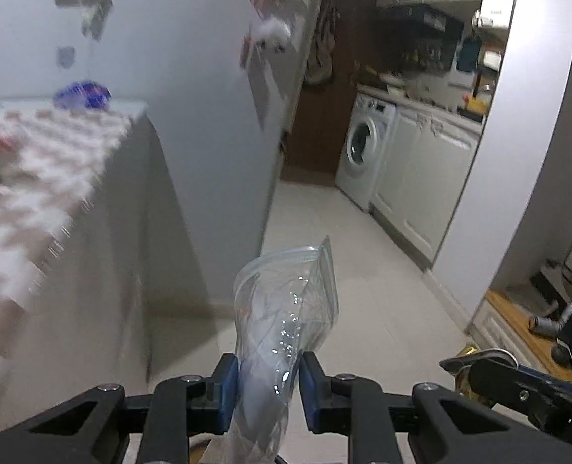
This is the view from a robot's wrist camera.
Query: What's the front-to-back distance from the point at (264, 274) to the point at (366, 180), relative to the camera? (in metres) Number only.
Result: 2.64
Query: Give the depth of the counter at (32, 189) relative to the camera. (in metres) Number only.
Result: 0.34
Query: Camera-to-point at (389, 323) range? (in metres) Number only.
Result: 1.59
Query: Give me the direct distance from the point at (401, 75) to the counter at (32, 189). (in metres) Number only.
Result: 3.39
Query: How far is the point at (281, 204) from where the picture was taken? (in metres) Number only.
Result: 2.58
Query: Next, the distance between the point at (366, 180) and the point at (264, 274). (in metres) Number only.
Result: 2.74
